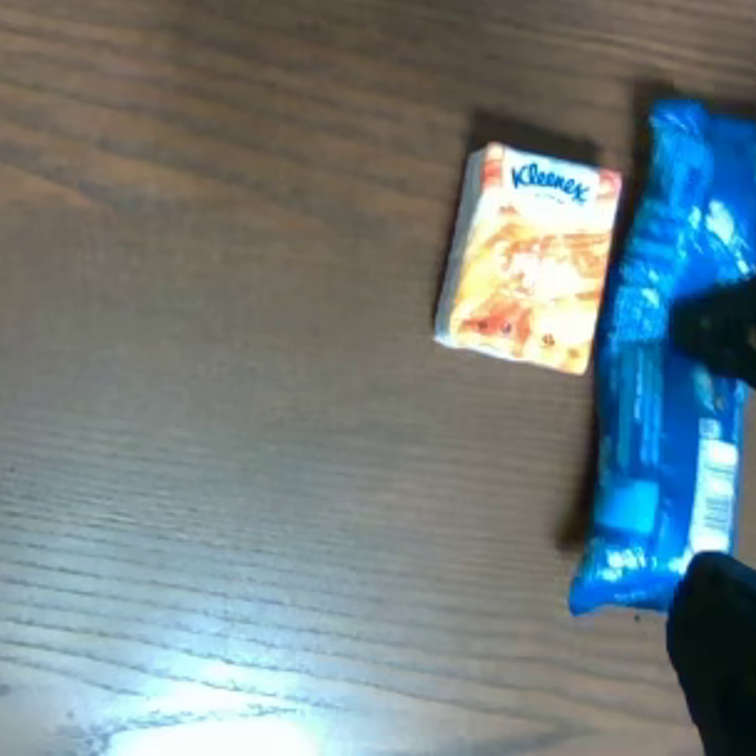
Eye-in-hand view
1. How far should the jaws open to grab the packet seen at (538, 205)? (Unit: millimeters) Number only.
54
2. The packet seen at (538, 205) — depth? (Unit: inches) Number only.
11.1
